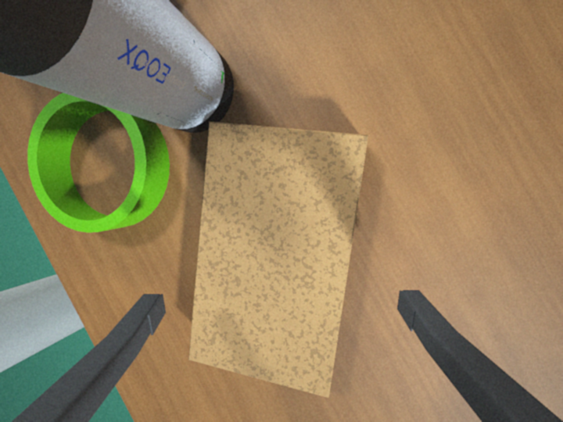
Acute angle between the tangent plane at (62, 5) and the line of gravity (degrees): 0
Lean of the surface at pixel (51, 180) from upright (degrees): 0
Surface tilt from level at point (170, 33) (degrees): 90
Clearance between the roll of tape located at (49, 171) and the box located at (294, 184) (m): 0.04
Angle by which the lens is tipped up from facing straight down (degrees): 14
